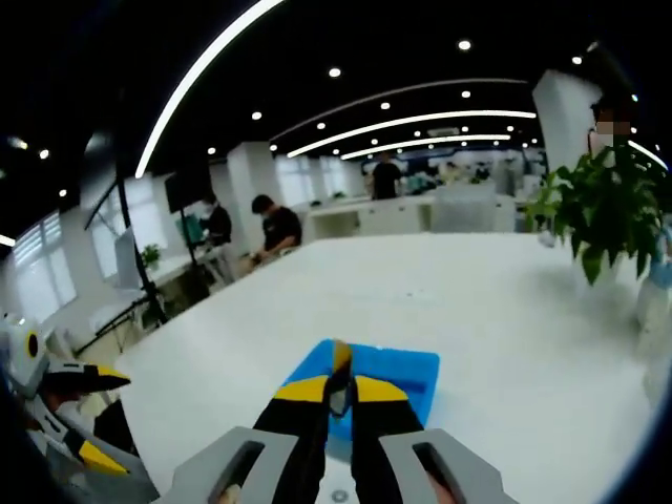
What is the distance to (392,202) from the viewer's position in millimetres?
2662

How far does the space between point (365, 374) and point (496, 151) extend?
567.4 cm

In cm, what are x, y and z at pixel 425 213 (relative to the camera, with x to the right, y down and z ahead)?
(112.6, -68.6, 268.7)

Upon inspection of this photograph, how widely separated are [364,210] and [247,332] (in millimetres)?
2460

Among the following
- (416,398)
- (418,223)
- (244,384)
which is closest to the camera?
(416,398)

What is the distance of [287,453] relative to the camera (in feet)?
0.14

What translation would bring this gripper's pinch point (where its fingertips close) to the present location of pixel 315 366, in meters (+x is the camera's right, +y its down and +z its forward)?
(-0.038, 0.081, 0.167)

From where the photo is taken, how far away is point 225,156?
370.7 cm

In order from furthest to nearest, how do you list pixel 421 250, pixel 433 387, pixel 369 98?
pixel 369 98 → pixel 421 250 → pixel 433 387

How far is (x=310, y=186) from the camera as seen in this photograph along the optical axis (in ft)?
17.66

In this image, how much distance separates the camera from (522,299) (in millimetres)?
355

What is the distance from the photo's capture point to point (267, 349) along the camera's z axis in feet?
1.32

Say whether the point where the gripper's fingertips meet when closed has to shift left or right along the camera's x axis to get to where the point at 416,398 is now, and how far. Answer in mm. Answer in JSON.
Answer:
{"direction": "right", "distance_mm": 96}

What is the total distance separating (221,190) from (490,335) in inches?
187.79

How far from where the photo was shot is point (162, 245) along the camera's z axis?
3.09m

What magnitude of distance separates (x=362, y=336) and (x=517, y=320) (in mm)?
302

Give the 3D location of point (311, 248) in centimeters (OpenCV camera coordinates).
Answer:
(-14.2, -9.2, 113.1)

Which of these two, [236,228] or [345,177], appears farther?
[345,177]

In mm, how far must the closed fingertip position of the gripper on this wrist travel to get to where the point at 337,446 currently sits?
163

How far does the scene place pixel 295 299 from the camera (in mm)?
599

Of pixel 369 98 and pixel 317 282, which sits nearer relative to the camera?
pixel 317 282

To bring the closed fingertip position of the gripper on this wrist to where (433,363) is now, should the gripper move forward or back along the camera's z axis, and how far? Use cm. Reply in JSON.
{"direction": "forward", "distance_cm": 11.3}

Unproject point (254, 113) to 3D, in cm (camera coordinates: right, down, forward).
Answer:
(-131.2, -237.1, 268.1)

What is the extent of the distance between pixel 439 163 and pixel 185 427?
18.366ft

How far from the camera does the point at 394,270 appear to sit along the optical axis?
65.2 centimetres

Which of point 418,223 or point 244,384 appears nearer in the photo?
point 244,384

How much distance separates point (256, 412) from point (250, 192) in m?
3.75
